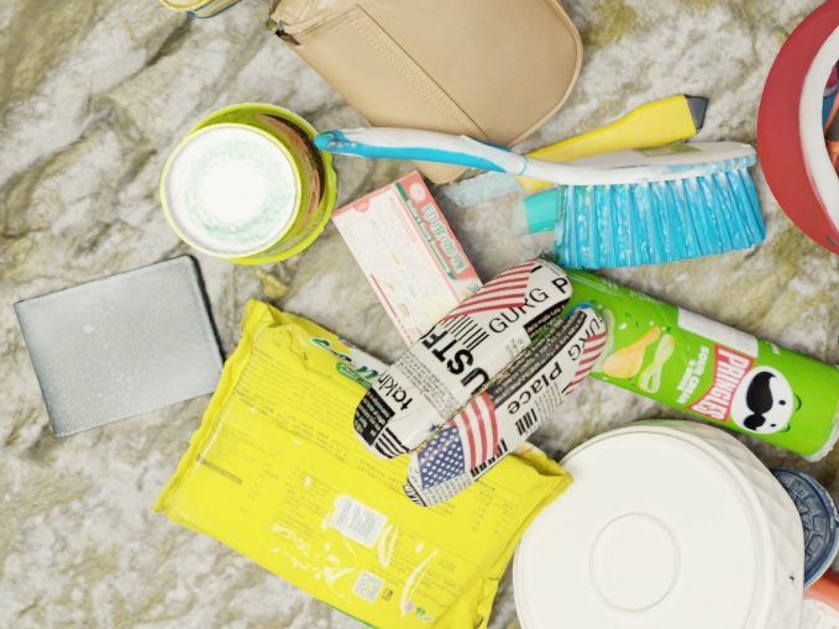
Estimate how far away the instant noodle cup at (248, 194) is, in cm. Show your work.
Edge pixels: (159, 184), (337, 184)
Actual size across the view ≈ 11.3 cm
Size in the image = 337 − 159 = 178 px
Focal length ≈ 1130 px
Distance from the camera = focal length × actual size ÷ size in the image = 1130 × 11.3 ÷ 178 = 71.7 cm
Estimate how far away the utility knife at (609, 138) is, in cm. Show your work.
Edge pixels: (446, 196), (707, 107)
Actual size across the view ≈ 19.6 cm
Size in the image = √((707 − 446)² + (196 − 107)²) = 276 px
Distance from the camera = focal length × actual size ÷ size in the image = 1130 × 19.6 ÷ 276 = 80.2 cm
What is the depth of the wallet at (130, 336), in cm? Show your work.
Edge pixels: (34, 372), (212, 319)
Actual size across the view ≈ 12.5 cm
Size in the image = √((212 − 34)² + (372 − 319)²) = 186 px
Distance from the camera = focal length × actual size ÷ size in the image = 1130 × 12.5 ÷ 186 = 75.9 cm
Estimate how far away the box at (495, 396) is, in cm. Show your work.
Edge pixels: (371, 452), (571, 283)
Actual size across the view ≈ 16.4 cm
Size in the image = √((571 − 371)² + (452 − 283)²) = 262 px
Distance from the camera = focal length × actual size ÷ size in the image = 1130 × 16.4 ÷ 262 = 70.7 cm
